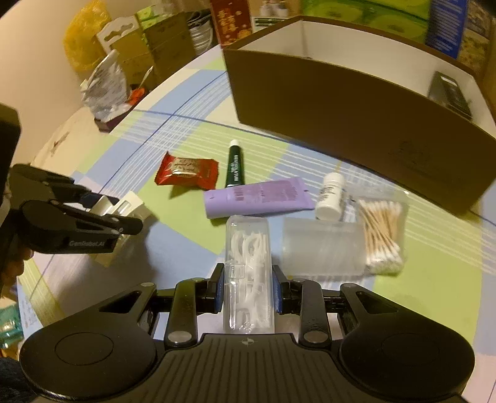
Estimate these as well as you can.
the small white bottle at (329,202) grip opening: 2.4 cm.
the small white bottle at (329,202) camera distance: 20.8 cm.
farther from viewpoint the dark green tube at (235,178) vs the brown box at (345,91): The dark green tube.
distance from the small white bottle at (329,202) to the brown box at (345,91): 11.0 cm.
